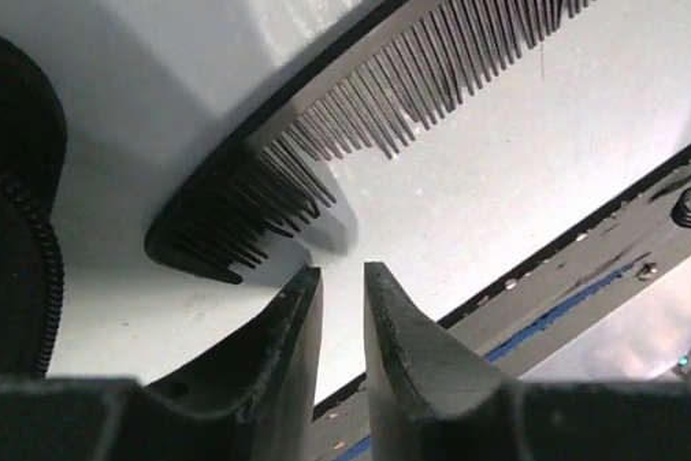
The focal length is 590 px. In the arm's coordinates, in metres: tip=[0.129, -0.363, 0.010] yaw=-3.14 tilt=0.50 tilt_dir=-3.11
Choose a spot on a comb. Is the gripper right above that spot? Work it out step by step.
Comb: at (450, 29)
Spot straight below the gripper: (328, 263)
Gap right in the image ≈ 0.025 m
Gap up in the image ≈ 0.063 m
Image right, in the arm's axes = (cos(yaw), sin(yaw)) = (cos(-3.14), sin(-3.14)) = (-1.000, -0.002)
Image up, in the arm's axes = (-sin(yaw), cos(yaw)) = (0.002, -1.000)
Move = gap right * image right + gap up * image up = 0.025 * (-1.000, -0.002) + 0.063 * (0.002, -1.000) = (-0.025, -0.063) m
New position = tip + move = (0.129, -0.363) + (-0.025, -0.063) = (0.104, -0.426) m
Distance to move = sqrt((-0.025)^2 + (-0.063)^2) = 0.068 m
Lined up (within 0.02 m)? 0.068 >= 0.02, so no
